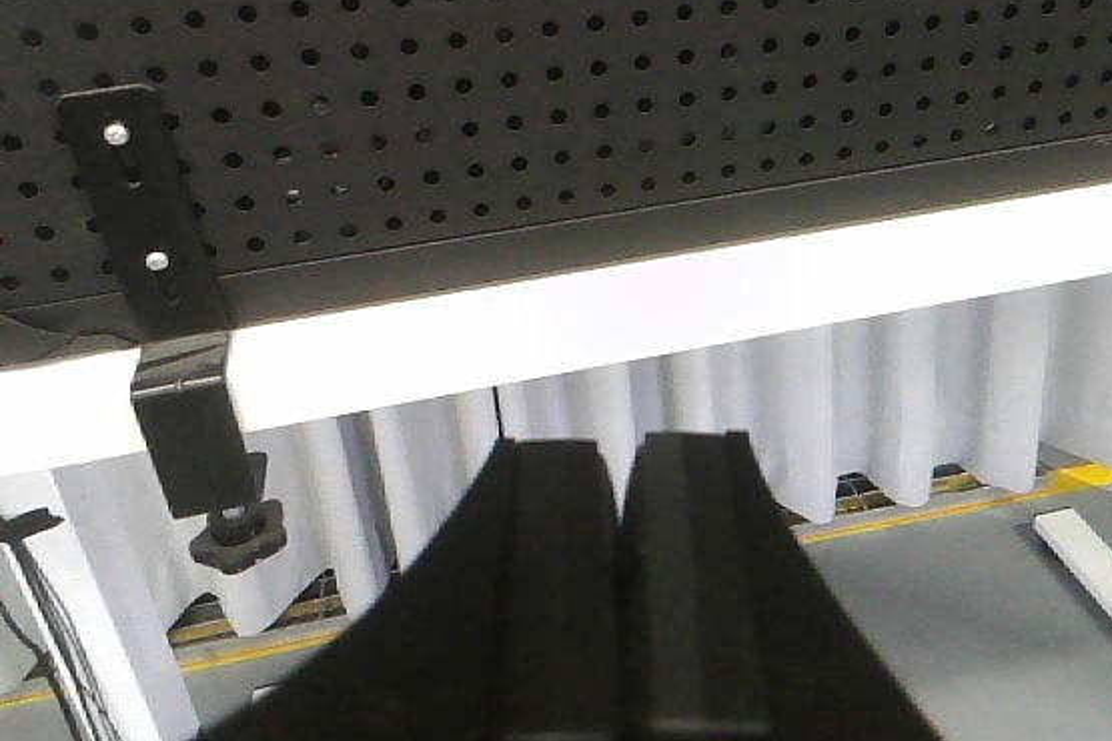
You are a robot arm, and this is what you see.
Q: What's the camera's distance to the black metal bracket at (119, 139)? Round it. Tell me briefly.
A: Roughly 32 cm.
